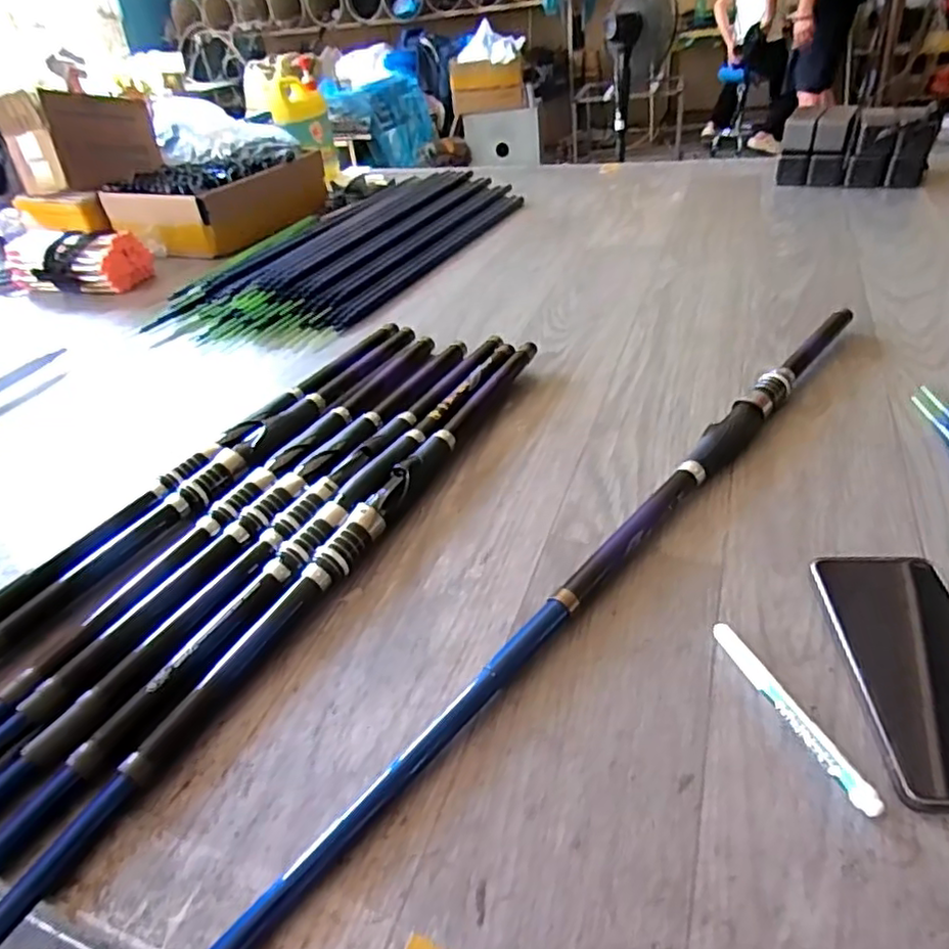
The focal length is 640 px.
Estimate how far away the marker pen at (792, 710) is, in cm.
35.4
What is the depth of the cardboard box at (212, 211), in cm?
126.6
